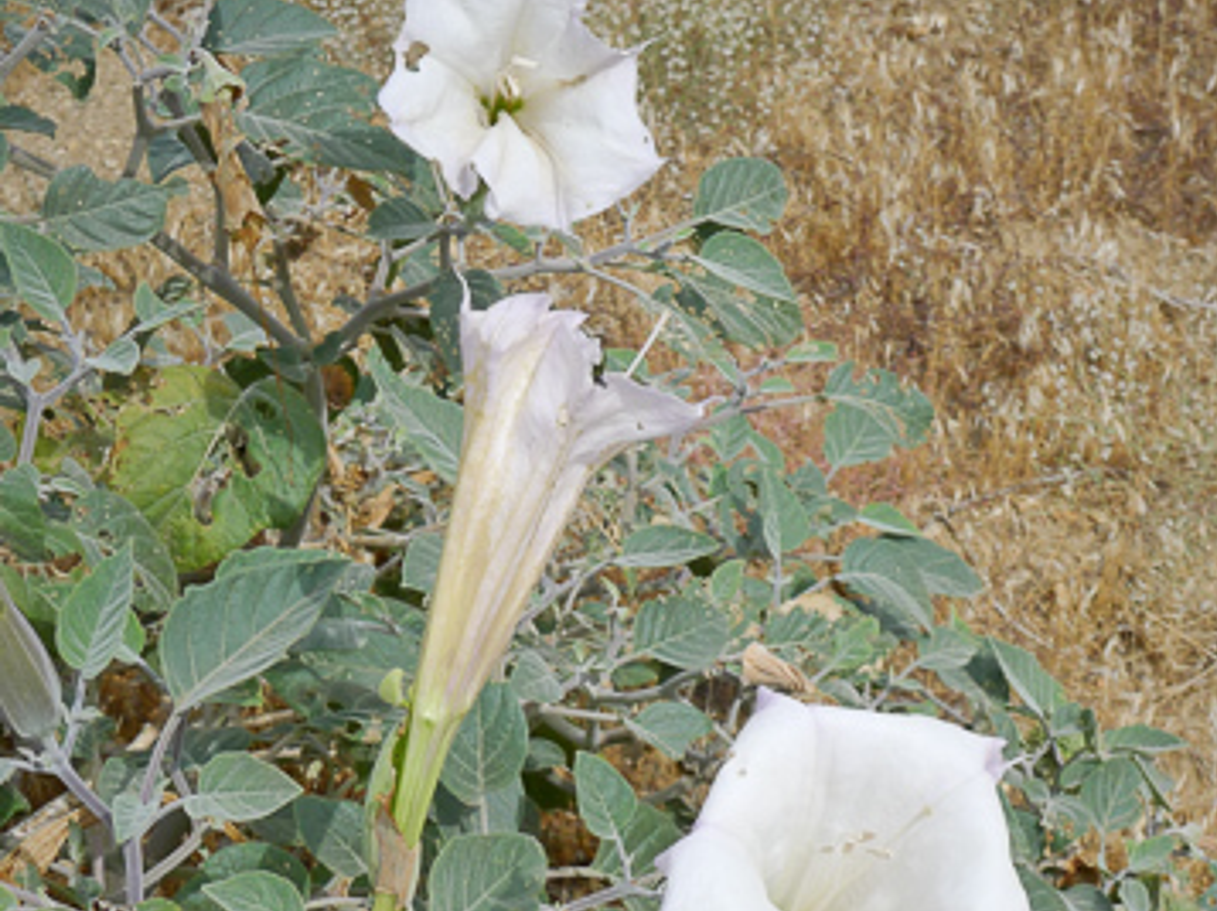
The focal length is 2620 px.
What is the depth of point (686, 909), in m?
0.656
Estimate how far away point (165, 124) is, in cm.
92.8
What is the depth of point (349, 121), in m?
0.941
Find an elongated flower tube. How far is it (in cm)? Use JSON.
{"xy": [499, 540], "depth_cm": 70.4}
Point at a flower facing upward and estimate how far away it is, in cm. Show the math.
Location: (850, 875)
Edges: (669, 851), (1027, 902)
Apparent span = √((1027 - 669)² + (902 - 851)²) = 362 px
Actual span ≈ 10.0 cm
Depth = focal length · actual span / apparent span = 2620 · 10.0 / 362 = 72.4 cm
